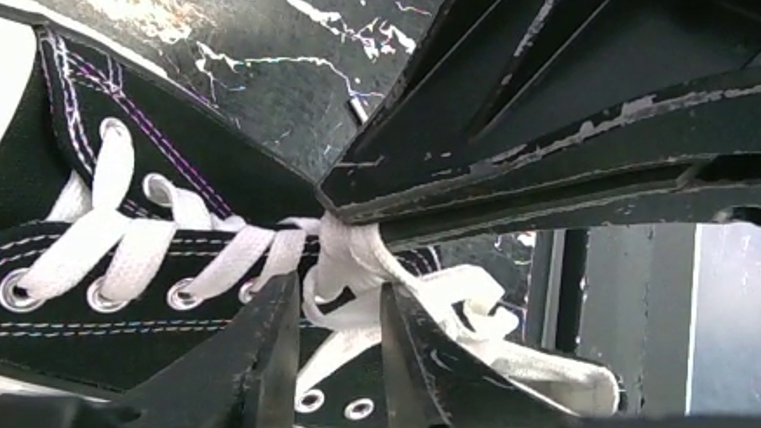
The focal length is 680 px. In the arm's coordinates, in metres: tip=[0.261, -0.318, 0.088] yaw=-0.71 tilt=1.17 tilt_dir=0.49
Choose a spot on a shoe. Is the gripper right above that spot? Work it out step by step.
Shoe: pixel (26, 218)
Spot straight below the gripper: (333, 296)
Offset right in the image ≈ -0.058 m
Offset up in the image ≈ 0.014 m
Image right, in the arm's axes = (cos(yaw), sin(yaw)) = (cos(-0.71), sin(-0.71)) = (0.758, -0.652)
Image up, in the arm's axes = (-sin(yaw), cos(yaw)) = (0.652, 0.758)
Move = offset right × image right + offset up × image up = -0.058 × (0.758, -0.652) + 0.014 × (0.652, 0.758) = (-0.035, 0.048) m
New position = tip + move = (0.261, -0.318) + (-0.035, 0.048) = (0.226, -0.270) m
Distance to move = √((-0.035)² + 0.048²) = 0.059 m
Lined up (within 0.02 m)? 0.059 ≥ 0.02, so no
